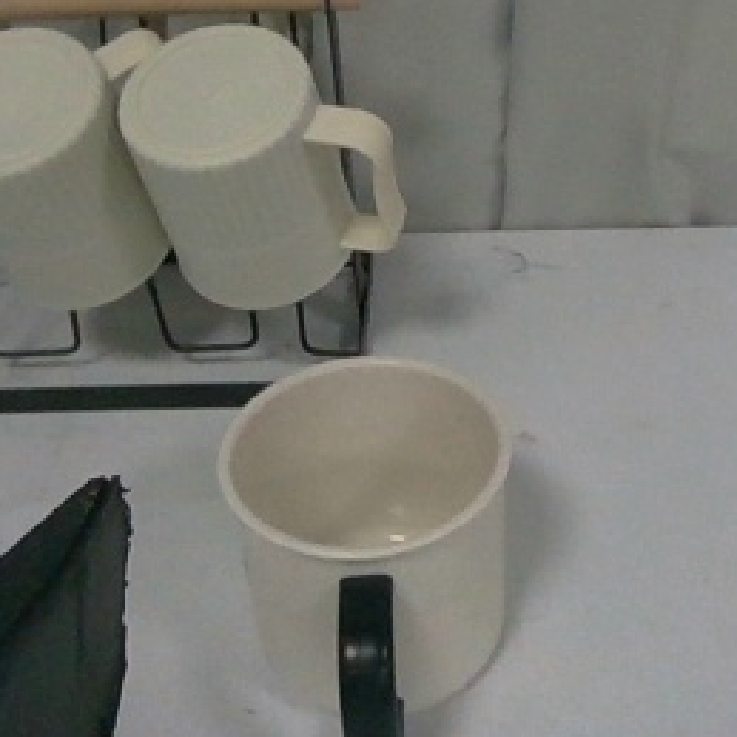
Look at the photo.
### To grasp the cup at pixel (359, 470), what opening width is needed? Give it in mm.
The cup at pixel (359, 470): about 79 millimeters.

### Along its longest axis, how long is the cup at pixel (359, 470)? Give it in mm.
About 118 millimeters.

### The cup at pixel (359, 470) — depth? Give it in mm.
The camera is 426 millimeters from the cup at pixel (359, 470).

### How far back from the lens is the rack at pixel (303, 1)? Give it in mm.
I'd estimate 479 millimeters.

